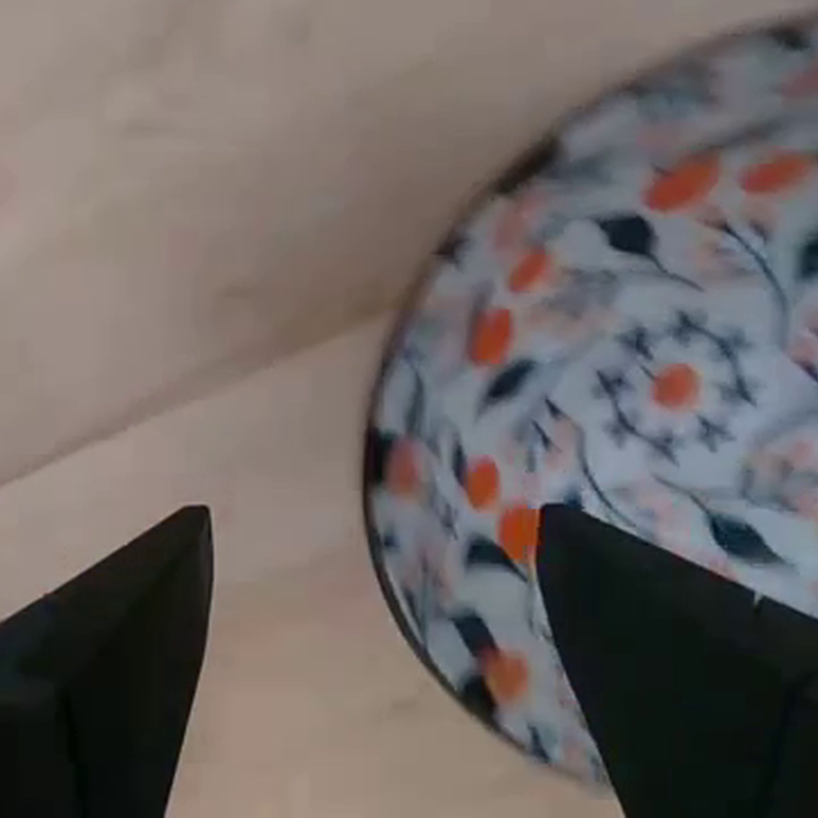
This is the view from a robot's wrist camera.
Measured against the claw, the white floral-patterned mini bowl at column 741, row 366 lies right.
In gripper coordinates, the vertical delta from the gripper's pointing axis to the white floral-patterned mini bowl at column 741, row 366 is 0.6 in up.
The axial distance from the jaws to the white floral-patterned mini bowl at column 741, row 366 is 1.7 in.
